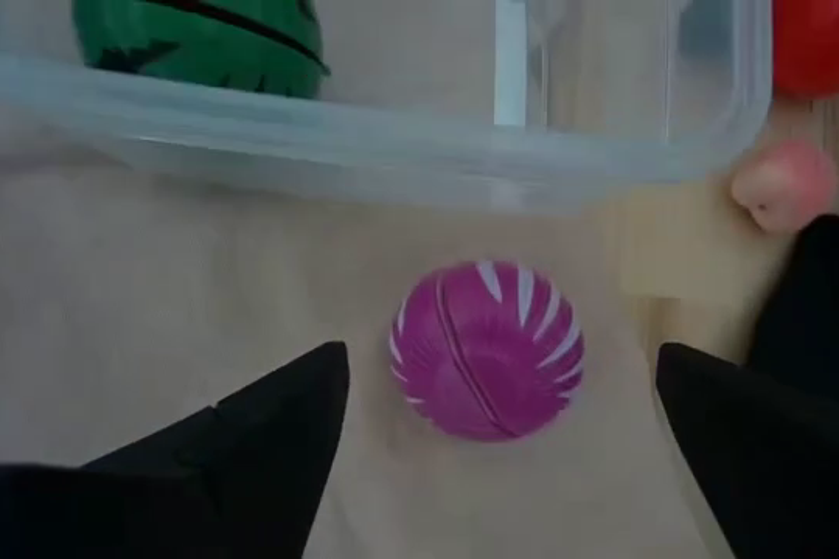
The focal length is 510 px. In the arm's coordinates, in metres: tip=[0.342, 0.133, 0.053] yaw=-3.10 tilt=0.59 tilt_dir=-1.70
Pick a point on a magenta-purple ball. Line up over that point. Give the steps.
Magenta-purple ball: pixel (488, 350)
Where the gripper would land: (487, 376)
Gap right in the image ≈ 0.000 m
Gap up in the image ≈ 0.007 m
Image right, in the arm's axes = (cos(yaw), sin(yaw)) = (cos(-3.10), sin(-3.10)) = (-0.999, -0.042)
Image up, in the arm's axes = (-sin(yaw), cos(yaw)) = (0.042, -0.999)
Move = gap right × image right + gap up × image up = 0.000 × (-0.999, -0.042) + 0.007 × (0.042, -0.999) = (0.000, -0.007) m
Goal = tip + move = (0.342, 0.133) + (0.000, -0.007) = (0.342, 0.126) m
Length of the move = √(0.000² + (-0.007)²) = 0.007 m
Lined up already (within 0.02 m)? 0.007 < 0.02, so yes
